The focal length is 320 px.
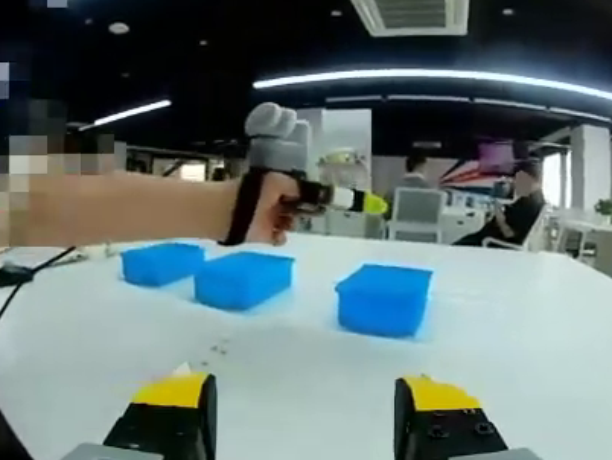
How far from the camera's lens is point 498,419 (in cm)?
20.4

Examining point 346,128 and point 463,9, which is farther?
point 346,128

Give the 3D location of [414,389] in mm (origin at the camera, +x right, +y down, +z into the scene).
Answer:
(36, 53, 93)

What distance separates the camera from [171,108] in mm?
4446

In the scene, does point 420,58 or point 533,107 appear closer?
point 420,58

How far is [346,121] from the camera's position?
14.377 ft

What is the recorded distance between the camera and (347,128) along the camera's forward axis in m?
4.388

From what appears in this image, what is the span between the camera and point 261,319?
445 mm

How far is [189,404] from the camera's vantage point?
8.3 cm

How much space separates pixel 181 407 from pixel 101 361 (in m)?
0.289

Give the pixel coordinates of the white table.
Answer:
(602, 363)

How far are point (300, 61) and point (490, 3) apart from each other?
2.316 metres

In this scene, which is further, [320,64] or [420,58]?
[320,64]

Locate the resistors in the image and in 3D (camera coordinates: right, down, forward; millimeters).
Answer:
(212,351), at (-109, 141, 342)

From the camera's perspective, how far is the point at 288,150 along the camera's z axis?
1.093ft

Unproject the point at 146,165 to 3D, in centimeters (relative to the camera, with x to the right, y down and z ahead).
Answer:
(-247.2, -100.3, 447.1)

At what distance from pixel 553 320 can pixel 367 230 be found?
309.4cm

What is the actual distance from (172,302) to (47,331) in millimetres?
217

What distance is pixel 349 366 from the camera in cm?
32.1
